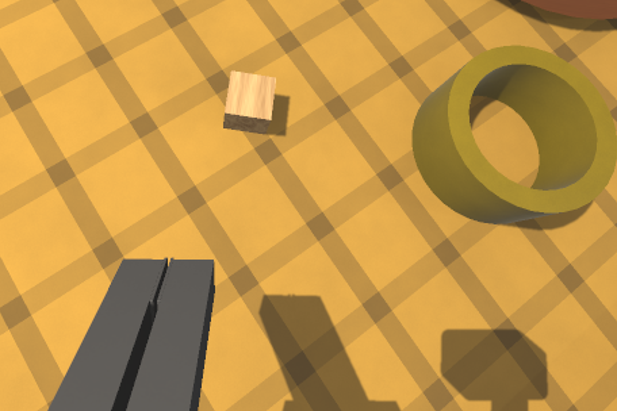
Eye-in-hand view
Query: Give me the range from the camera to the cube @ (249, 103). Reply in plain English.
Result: The cube @ (249, 103) has a depth from the camera of 27.1 cm.
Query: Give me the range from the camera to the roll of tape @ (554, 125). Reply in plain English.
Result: The roll of tape has a depth from the camera of 29.5 cm.
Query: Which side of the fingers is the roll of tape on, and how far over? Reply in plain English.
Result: The left-right offset of the roll of tape with respect to the end effector is 21.7 cm to the right.
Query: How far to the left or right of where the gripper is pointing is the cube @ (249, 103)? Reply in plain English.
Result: Compared with the fingertips, the cube @ (249, 103) sits off to the side by 2.3 cm to the right.
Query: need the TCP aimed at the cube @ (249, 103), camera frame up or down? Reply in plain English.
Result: For the fingers to point right at the cube @ (249, 103), the wrist-cam view says move up.
